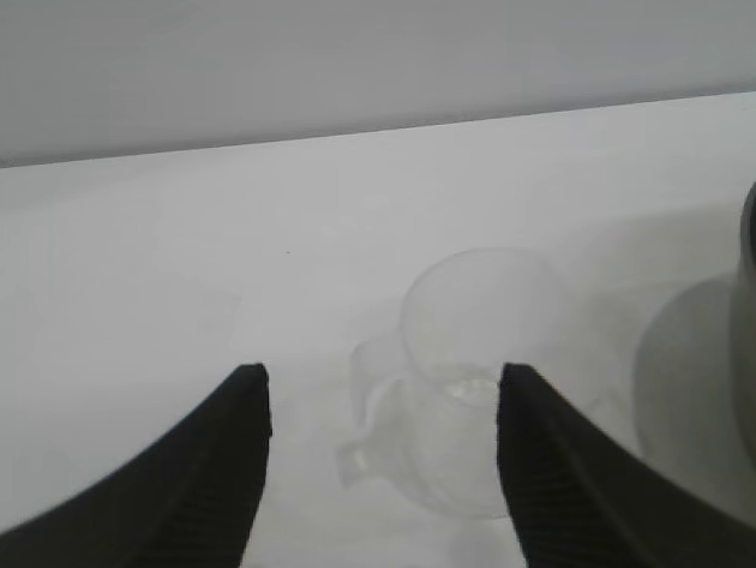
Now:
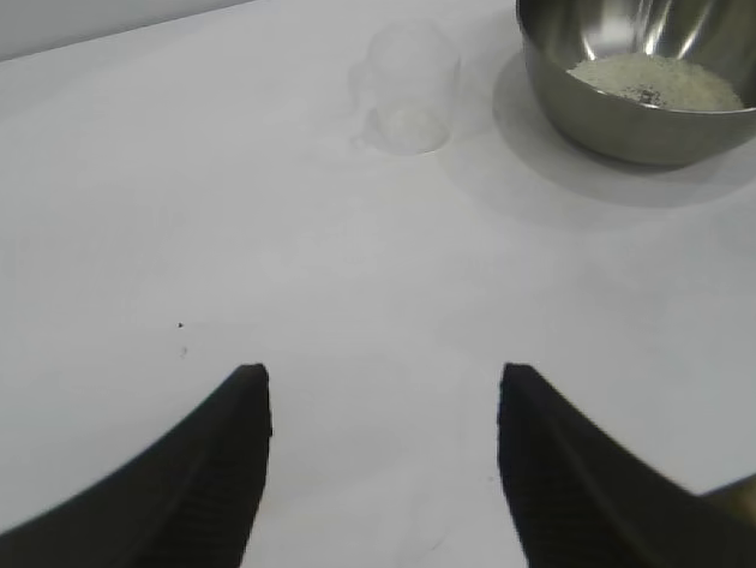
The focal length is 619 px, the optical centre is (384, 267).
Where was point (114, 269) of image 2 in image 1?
out of view
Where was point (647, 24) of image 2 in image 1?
out of view
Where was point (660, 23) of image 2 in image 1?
out of view
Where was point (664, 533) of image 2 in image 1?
on the gripper
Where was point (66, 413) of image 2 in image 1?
out of view
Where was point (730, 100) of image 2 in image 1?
out of view
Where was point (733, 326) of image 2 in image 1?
out of view
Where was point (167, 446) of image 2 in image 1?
on the gripper
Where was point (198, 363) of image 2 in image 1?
out of view
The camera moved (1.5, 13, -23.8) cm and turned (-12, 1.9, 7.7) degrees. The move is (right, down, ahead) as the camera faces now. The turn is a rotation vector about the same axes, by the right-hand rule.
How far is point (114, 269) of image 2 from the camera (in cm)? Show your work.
Match in image 1: out of view, so can't triangulate
Estimated depth ≈ 43.0 cm
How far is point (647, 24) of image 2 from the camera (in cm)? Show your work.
Match in image 1: out of view, so can't triangulate
Estimated depth ≈ 51.4 cm
